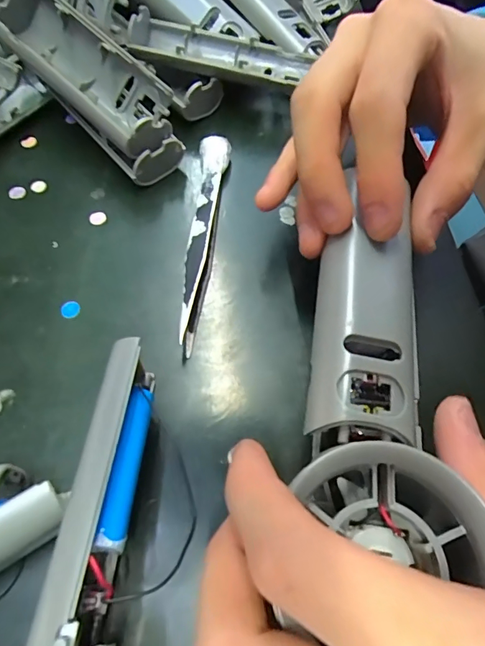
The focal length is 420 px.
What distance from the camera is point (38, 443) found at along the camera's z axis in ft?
0.547

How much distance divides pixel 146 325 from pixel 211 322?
29mm

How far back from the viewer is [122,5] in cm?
21.2

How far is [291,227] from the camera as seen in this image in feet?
0.698

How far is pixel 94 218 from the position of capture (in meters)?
0.211

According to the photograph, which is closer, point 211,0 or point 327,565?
point 327,565

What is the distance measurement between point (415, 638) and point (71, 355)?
0.152 meters

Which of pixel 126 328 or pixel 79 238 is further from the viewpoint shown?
pixel 79 238

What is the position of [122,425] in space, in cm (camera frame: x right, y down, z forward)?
(-4.0, 3.4, 14.0)

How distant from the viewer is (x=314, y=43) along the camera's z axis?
9.66 inches

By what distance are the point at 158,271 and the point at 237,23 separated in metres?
0.161

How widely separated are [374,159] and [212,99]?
0.138 metres

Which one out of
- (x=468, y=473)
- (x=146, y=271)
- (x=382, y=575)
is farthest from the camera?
(x=146, y=271)

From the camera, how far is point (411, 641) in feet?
0.247

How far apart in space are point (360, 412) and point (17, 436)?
0.432ft

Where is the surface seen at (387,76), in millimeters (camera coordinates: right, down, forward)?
(48, -83, 138)

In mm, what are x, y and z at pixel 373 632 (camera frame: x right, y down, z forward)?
(23, 54, 77)

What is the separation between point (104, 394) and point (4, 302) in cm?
8.8

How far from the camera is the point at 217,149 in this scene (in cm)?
22.2

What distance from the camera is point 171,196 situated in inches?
8.75

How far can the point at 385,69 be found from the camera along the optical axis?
140 millimetres

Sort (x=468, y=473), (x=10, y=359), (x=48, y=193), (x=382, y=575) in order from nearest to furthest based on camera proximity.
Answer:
1. (x=382, y=575)
2. (x=468, y=473)
3. (x=10, y=359)
4. (x=48, y=193)

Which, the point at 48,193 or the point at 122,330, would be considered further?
the point at 48,193
